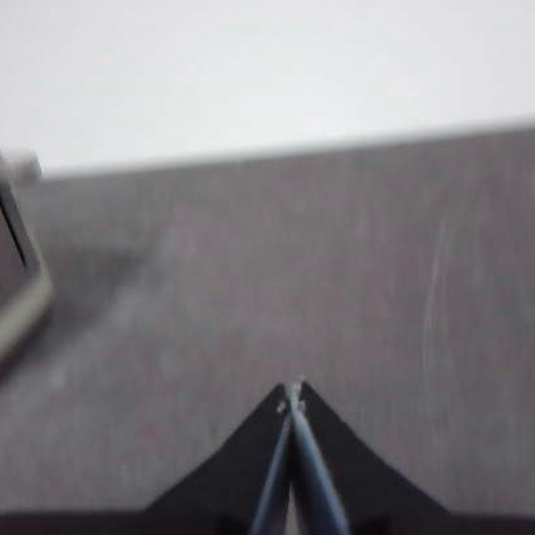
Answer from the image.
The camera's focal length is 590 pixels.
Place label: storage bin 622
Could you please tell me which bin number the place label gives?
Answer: The label gives bin number 622.
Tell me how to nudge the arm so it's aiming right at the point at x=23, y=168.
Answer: left by 16.7 centimetres; up by 0.5 centimetres
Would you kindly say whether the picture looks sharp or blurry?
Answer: Rather blurry.
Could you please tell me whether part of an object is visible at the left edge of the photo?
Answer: Yes, it is.
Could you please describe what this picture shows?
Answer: A dark gripper points over a mostly bare grey-brown surface, with a partly visible pale-edged object on the left and a bright white area beyond.
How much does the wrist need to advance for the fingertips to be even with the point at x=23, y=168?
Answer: 26.7 centimetres
